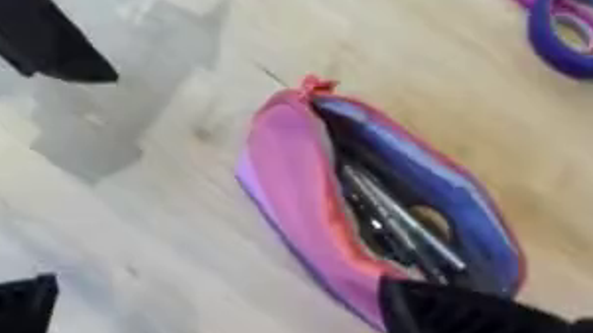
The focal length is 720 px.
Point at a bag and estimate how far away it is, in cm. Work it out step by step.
Location: (318, 129)
Opposite edges: (313, 275), (437, 151)
Size in the image = sqrt((437 - 313)^2 + (275 - 151)^2) = 175 px
Physical size ≈ 12.5 cm
Depth = focal length * physical size / size in the image = 720 * 12.5 / 175 = 51.4 cm
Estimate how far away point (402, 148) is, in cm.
48.1
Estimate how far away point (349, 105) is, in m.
0.493
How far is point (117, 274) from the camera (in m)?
0.545
